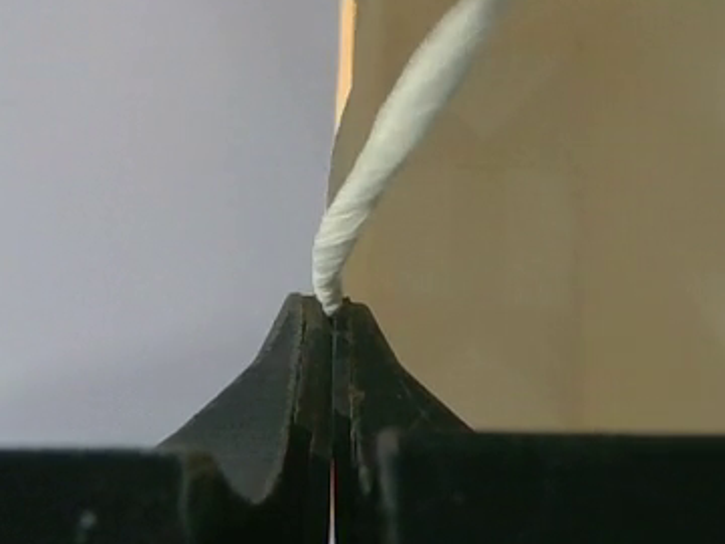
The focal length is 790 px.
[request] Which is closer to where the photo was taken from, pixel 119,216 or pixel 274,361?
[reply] pixel 274,361
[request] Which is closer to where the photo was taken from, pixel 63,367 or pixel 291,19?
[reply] pixel 291,19
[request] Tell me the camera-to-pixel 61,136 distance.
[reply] approx. 61.6 centimeters
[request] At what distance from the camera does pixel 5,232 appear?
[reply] approx. 64.6 centimeters
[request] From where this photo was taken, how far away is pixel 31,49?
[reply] approx. 57.7 centimeters
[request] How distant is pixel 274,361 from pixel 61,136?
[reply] approx. 57.1 centimeters
